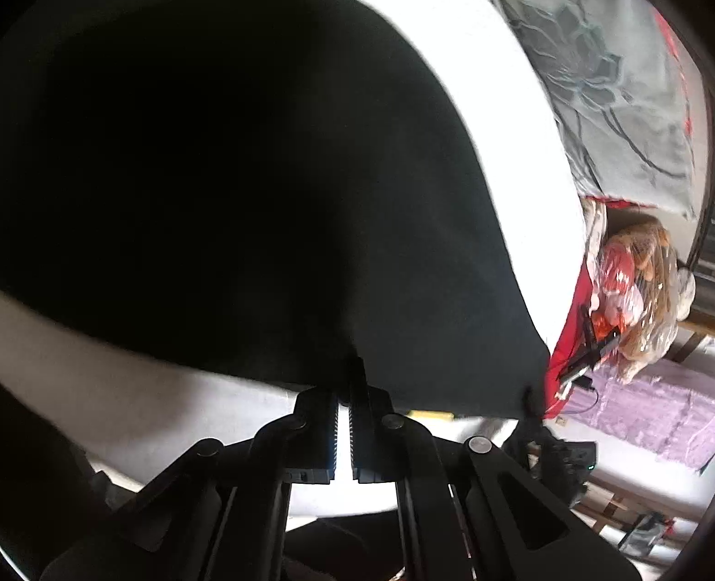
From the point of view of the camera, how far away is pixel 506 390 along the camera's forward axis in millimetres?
280

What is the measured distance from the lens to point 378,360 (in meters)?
0.144

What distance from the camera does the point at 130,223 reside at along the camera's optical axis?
2.63 inches

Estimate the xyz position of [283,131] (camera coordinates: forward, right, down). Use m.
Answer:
(0.088, -0.026, -0.057)

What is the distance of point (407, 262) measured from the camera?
14.1cm

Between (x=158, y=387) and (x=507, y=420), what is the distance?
1.327ft

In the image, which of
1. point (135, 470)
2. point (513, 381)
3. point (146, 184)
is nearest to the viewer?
point (146, 184)

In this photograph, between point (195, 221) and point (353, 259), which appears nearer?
point (195, 221)

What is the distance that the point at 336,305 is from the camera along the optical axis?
4.73 inches

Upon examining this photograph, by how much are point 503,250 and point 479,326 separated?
64 millimetres

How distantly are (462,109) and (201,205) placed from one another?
161 millimetres

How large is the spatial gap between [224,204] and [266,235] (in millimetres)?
19

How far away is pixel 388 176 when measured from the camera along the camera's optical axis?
0.121 meters

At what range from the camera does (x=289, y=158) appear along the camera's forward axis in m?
0.092

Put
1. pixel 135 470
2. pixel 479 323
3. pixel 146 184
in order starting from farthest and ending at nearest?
pixel 479 323 > pixel 135 470 > pixel 146 184

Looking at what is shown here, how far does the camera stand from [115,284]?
69 millimetres

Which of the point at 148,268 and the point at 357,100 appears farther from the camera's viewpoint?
the point at 357,100

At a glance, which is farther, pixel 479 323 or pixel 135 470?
pixel 479 323

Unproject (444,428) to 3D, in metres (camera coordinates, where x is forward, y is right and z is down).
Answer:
(0.223, 0.079, 0.123)

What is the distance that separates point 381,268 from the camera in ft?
0.431

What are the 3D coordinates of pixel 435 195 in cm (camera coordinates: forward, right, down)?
(14.1, 4.2, -5.1)

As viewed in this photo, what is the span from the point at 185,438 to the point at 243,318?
72 mm

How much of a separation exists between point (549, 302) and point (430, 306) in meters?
0.269
